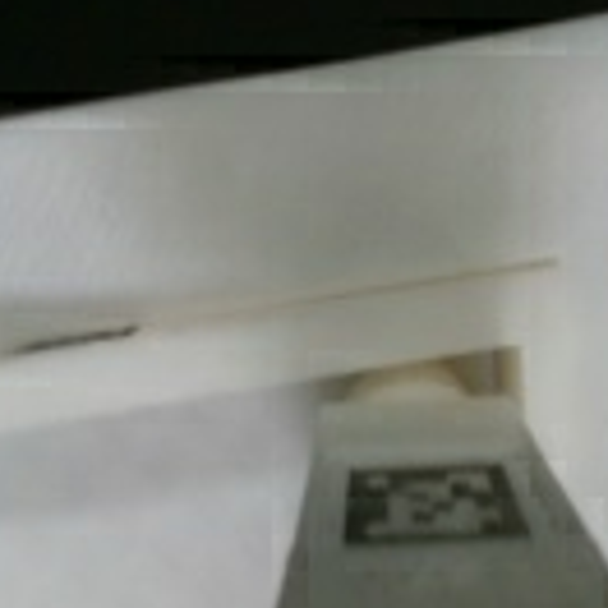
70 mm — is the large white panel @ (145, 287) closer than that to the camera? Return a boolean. false
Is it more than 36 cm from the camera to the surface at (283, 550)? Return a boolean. false
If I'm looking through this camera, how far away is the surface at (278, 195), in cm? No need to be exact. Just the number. 12
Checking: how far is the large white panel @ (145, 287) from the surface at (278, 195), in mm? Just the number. 23
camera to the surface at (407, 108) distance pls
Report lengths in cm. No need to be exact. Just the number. 11
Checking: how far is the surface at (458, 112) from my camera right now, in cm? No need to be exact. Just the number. 11
